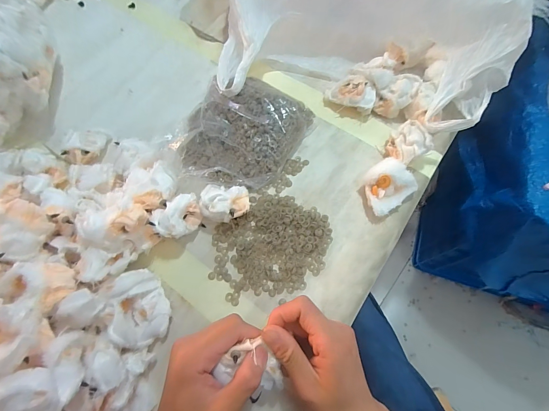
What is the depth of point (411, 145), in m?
0.35
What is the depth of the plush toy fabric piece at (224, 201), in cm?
35.3
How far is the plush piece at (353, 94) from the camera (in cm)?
41.9
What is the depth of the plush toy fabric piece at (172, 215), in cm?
34.6
